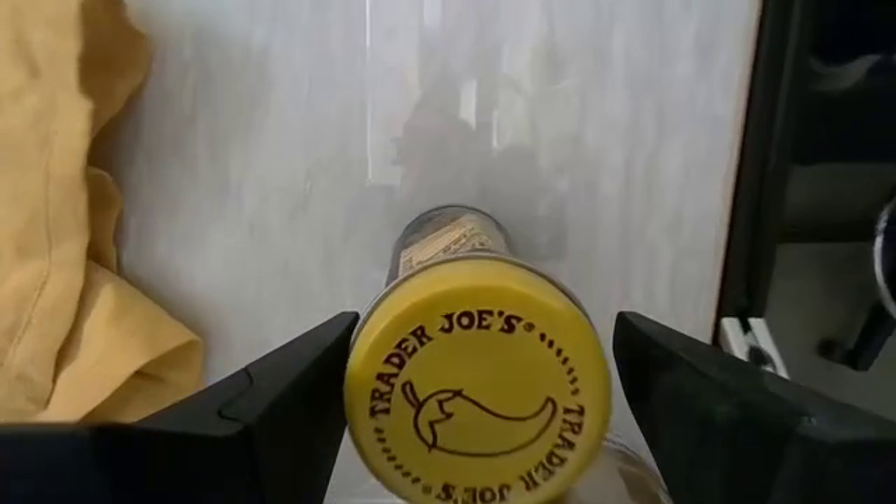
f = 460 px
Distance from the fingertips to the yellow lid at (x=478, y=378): 3.3 cm.
